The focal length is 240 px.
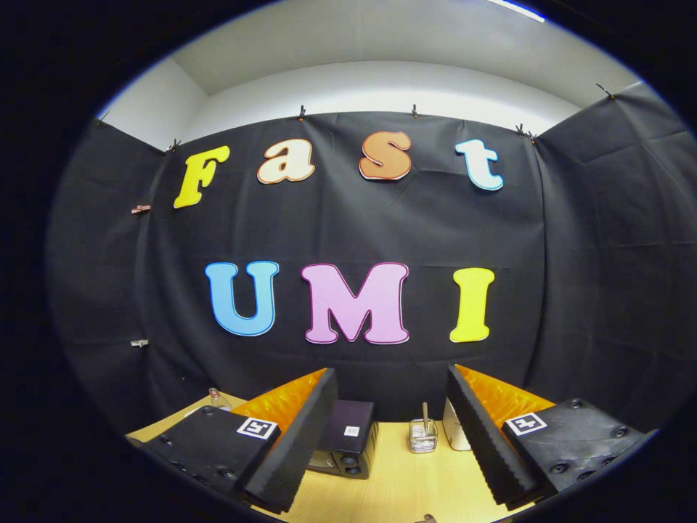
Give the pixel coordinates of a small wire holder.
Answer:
(423, 435)

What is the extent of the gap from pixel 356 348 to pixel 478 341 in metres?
0.466

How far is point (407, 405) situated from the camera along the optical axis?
730 millimetres

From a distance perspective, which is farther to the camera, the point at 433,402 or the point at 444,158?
the point at 444,158

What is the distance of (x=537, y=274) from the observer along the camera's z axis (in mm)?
781

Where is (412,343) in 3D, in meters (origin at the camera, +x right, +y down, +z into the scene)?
(0.217, 0.334, 0.768)

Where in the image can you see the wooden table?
(401, 487)

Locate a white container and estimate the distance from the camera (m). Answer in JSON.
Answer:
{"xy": [455, 428], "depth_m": 0.428}

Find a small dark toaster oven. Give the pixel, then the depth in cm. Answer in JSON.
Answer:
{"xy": [345, 440], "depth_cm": 35.8}

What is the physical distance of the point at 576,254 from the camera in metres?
0.673

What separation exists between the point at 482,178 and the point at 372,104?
71.5cm

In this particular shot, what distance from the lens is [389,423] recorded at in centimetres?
60.5

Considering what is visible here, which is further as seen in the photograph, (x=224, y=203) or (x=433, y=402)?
(x=224, y=203)

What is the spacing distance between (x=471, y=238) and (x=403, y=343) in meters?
0.519

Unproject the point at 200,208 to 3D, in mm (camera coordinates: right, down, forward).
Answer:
(-674, -269, 894)

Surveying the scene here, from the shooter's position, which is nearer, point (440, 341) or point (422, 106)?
point (440, 341)

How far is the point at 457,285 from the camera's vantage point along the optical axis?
0.792 metres

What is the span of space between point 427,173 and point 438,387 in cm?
97.0

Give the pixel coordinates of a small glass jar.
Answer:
[216,397]

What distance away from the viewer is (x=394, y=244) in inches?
32.46

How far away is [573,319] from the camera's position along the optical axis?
2.120 ft

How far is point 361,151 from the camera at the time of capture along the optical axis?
2.924 ft
